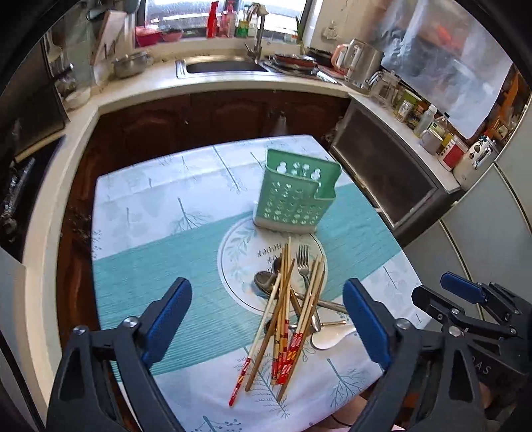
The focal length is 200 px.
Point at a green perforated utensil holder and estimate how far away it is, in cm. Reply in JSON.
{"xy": [298, 192], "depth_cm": 31.4}
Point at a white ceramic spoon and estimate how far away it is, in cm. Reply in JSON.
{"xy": [328, 336], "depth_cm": 29.8}
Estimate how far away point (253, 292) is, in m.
0.321
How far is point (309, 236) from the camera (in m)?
0.403
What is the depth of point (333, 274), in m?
0.367
